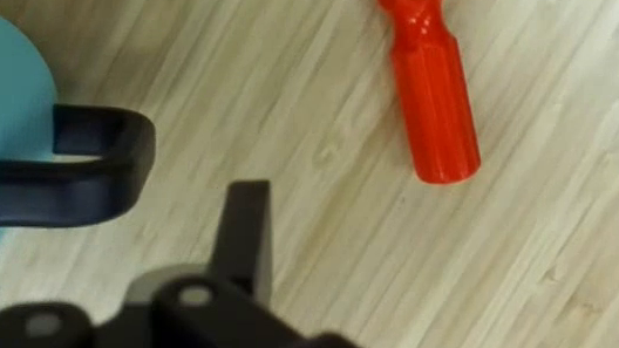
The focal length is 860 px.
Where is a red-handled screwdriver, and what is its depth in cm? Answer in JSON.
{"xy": [416, 13], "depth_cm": 30.6}
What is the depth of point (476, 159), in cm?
32.8
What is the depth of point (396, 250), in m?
0.351
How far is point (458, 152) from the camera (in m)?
0.321
